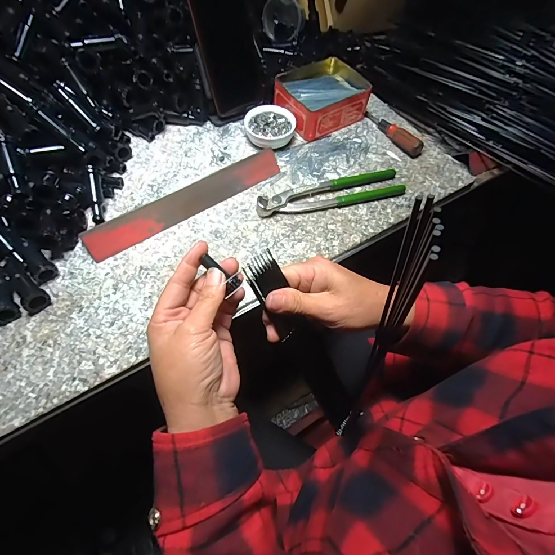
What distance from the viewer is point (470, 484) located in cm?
20.5

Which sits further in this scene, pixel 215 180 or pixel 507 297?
pixel 215 180

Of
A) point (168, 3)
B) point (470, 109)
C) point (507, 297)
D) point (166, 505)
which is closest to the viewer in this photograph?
point (166, 505)

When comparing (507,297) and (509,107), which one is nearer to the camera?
(507,297)

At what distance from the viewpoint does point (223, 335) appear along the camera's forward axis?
0.944 feet

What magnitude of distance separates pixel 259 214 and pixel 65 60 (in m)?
0.294

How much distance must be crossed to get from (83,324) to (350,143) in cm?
43.0

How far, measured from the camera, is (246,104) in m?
0.496

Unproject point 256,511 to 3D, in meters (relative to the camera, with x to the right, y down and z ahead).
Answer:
(-0.015, 0.168, 0.234)

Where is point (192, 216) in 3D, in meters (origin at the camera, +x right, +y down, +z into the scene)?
(-0.106, -0.076, 0.409)

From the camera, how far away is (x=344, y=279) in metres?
0.280

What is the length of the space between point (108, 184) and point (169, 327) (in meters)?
0.263

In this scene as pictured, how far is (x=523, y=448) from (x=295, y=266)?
19.4 centimetres

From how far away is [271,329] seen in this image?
0.972 ft

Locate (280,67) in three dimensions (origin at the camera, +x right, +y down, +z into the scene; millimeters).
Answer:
(5, -335, 520)

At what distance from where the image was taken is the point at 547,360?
0.225 m

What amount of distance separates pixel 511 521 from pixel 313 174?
1.319 ft

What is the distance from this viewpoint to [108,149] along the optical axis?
0.424 meters

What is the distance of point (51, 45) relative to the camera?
39.9 cm

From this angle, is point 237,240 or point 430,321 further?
point 237,240

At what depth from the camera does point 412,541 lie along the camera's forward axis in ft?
0.601

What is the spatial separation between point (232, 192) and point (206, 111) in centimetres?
15.6

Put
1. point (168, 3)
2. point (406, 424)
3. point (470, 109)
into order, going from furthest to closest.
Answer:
1. point (470, 109)
2. point (168, 3)
3. point (406, 424)
